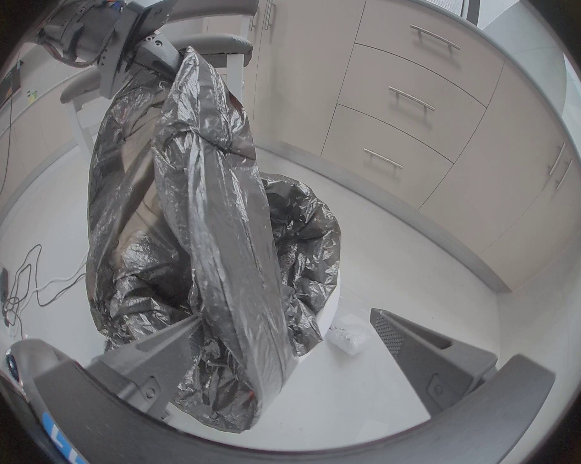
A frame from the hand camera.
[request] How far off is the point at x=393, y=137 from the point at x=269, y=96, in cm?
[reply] 52.2 cm.
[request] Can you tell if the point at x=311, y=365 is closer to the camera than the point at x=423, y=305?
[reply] Yep.
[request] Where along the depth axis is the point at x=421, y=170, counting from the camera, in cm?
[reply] 45.1 cm.
